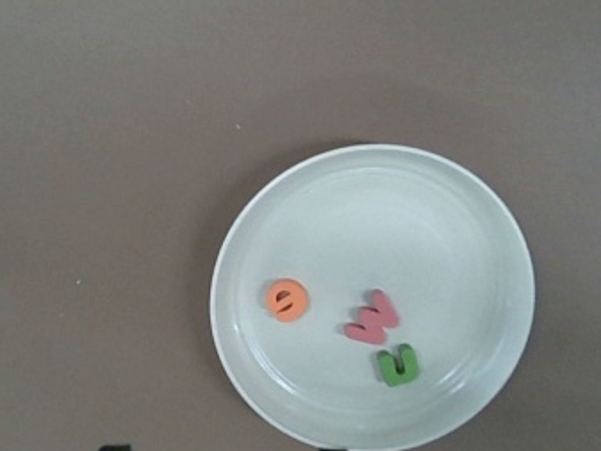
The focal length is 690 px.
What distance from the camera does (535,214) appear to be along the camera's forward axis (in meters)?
0.440

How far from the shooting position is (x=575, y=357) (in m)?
0.461

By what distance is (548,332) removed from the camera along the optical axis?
457mm

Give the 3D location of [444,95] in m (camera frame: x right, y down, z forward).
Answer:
(0.087, -0.078, 0.422)

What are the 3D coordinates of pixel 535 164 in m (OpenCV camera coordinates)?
(0.145, -0.037, 0.433)

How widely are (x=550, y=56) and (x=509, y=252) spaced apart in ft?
0.394

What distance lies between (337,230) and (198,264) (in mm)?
91

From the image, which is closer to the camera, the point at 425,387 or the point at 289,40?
the point at 289,40

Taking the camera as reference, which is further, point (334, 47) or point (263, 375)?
point (263, 375)

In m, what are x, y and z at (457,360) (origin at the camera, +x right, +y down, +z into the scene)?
(0.102, 0.088, 0.452)

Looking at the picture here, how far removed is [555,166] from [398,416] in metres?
0.189

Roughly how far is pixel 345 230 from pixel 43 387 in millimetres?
225

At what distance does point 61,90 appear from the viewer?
0.411 m

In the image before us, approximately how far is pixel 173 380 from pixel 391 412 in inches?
5.73

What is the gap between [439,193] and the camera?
422mm

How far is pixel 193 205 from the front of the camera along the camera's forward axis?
43.0cm

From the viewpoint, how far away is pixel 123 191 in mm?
426

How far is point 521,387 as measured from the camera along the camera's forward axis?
1.525ft

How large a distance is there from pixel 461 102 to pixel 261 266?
0.158m

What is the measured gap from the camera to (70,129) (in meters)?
0.416

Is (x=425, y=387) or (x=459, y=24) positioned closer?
(x=459, y=24)
